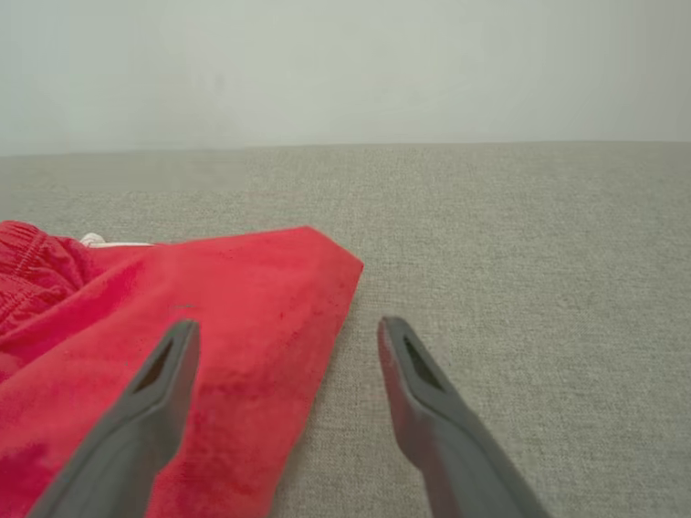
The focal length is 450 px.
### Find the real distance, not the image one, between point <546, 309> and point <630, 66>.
Around 401 millimeters

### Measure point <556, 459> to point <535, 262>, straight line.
Around 110 millimeters

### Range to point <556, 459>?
Around 159 millimeters

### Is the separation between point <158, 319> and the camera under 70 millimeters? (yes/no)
No

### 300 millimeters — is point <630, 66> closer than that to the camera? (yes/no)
No

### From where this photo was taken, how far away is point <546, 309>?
Around 215 millimeters

